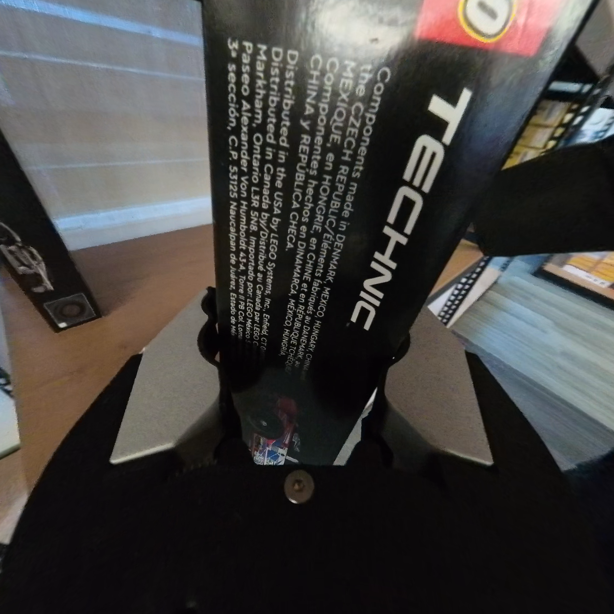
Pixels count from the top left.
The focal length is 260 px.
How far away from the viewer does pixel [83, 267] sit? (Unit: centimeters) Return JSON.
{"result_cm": 56.7}
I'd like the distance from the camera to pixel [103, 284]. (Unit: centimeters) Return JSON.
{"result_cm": 53.4}
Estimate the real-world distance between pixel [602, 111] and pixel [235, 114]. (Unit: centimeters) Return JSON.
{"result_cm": 228.6}
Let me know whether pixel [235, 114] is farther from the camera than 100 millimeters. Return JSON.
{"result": false}
